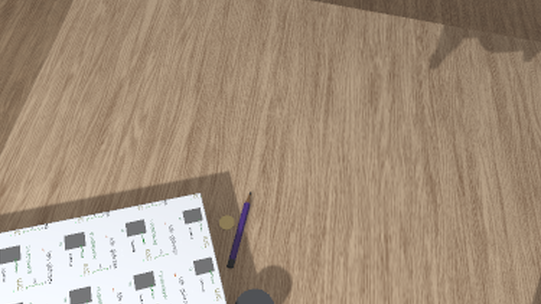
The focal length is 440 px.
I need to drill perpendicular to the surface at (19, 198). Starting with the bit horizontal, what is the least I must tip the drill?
roughly 90°
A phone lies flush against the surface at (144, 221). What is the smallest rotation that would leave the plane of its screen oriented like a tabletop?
roughly 0°
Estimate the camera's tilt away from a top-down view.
roughly 33°
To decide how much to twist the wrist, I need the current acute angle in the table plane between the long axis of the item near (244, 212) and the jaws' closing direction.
roughly 80°
